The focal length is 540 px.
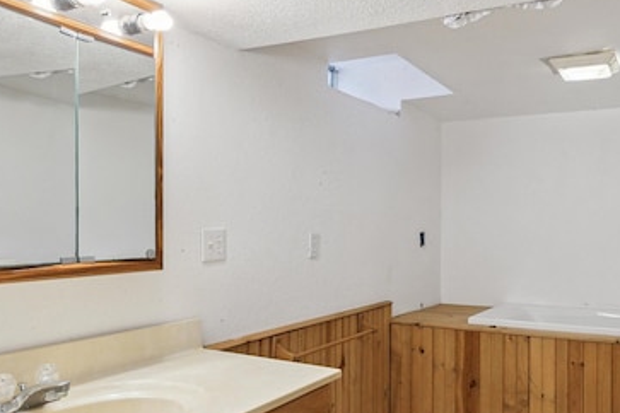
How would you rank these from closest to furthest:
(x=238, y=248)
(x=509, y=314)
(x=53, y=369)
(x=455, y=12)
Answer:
(x=53, y=369), (x=455, y=12), (x=238, y=248), (x=509, y=314)

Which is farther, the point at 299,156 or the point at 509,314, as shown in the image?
the point at 509,314

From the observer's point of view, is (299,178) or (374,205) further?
(374,205)

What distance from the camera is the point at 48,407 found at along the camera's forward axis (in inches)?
51.5

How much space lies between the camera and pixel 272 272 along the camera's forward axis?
88.3 inches

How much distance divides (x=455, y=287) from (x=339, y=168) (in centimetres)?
164

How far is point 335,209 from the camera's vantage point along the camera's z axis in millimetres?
2652

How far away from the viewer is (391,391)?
10.2 ft

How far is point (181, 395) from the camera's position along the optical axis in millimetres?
1404

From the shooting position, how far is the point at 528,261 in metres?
3.57

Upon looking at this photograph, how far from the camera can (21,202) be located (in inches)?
56.8

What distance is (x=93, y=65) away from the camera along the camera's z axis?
164 centimetres

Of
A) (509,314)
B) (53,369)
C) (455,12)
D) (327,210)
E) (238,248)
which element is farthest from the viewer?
(509,314)

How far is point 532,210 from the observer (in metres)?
3.57

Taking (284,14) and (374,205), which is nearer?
(284,14)

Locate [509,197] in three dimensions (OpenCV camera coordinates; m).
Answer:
(1.39, -0.06, 3.65)

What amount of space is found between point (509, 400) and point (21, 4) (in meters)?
2.67

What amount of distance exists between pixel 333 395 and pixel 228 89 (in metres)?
1.47

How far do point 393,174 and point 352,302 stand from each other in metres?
0.86

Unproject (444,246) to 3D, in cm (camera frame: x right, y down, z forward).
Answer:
(99, 30, 388)

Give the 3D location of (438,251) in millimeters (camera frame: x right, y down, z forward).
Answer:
(932, 329, 3838)

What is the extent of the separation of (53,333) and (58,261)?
19cm

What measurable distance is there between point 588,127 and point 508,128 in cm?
52
